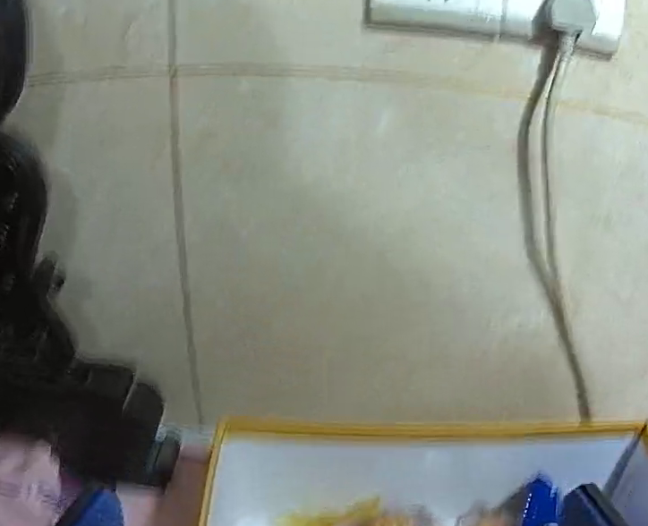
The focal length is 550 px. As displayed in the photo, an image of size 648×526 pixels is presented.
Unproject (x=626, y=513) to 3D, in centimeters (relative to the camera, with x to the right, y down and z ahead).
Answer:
(24.5, 19.4, 36.0)

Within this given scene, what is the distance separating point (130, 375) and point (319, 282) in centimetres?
16.3

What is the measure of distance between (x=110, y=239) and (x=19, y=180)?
0.381 ft

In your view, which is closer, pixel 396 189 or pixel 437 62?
pixel 437 62

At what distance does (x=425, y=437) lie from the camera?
353mm

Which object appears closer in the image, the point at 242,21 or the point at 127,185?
the point at 242,21

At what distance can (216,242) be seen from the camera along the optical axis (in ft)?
1.349

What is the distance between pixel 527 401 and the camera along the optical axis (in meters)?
0.469

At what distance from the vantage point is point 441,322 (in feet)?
1.425

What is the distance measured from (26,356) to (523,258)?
385 mm

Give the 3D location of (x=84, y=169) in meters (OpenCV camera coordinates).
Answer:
(-0.180, -0.075, 0.387)

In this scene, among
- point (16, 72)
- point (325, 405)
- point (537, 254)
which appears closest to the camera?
point (16, 72)

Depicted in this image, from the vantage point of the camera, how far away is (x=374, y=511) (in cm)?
38.1

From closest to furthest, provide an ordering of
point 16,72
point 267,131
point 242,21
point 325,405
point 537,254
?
point 16,72 < point 242,21 < point 267,131 < point 537,254 < point 325,405

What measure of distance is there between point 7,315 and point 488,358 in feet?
1.263

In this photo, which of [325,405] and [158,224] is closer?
[158,224]

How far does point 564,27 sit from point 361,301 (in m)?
0.254

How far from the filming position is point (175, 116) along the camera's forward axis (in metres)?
0.367

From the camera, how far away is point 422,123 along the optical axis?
363 millimetres

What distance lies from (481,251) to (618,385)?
20.4 centimetres

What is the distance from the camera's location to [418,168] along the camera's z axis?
1.239 feet

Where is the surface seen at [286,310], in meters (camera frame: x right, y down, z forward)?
(-0.030, 0.038, 0.436)

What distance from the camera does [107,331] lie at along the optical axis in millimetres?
455
